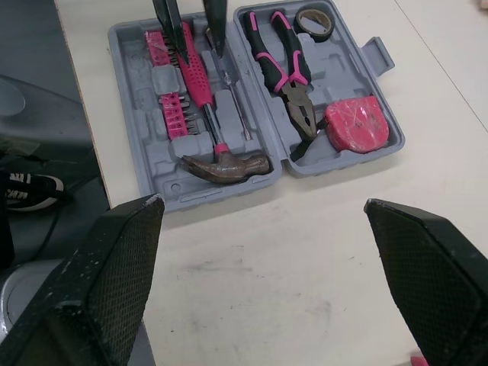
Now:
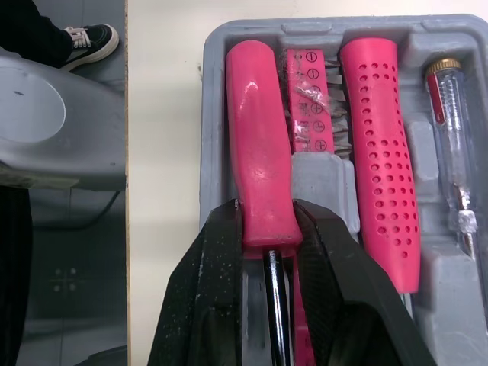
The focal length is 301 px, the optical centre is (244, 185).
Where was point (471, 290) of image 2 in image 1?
[230, 100]
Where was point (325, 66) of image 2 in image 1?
[162, 36]
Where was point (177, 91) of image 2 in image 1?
[98, 58]
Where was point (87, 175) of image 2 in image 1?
[45, 140]
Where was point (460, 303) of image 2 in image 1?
[227, 104]
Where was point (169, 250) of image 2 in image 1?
[109, 120]
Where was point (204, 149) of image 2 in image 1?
[116, 70]
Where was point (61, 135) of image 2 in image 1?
[25, 113]
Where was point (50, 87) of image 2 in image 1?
[12, 86]
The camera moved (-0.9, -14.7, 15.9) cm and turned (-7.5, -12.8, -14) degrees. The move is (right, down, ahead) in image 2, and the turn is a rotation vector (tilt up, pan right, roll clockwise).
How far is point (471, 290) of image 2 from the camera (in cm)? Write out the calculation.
Same point in image 1: (230, 100)
Lens distortion: small
Without the rotation = (230, 100) rotated by (7.5, 12.8, 14) degrees = (326, 61)
Disparity in y = 61 - 290 = -229 px
Pixels from centre = 61 - 185 = -124 px
Depth = (focal length * move down - pixels from centre * move ahead) / disparity = (301 * (-14.7) - (-124) * 15.9) / (-229) = (-4424.7 - (-1971.6)) / (-229) = -2453.1 / (-229) = 10.7 cm
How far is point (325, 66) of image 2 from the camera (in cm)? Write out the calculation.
Same point in image 1: (162, 36)
Lens distortion: small
Without the rotation = (162, 36) rotated by (7.5, 12.8, 14) degrees = (272, -21)
Disparity in y = -21 - 66 = -87 px
Pixels from centre = -21 - 185 = -206 px
Depth = (focal length * move down - pixels from centre * move ahead) / disparity = (301 * (-14.7) - (-206) * 15.9) / (-87) = (-4424.7 - (-3275.4)) / (-87) = -1149.3 / (-87) = 13.2 cm
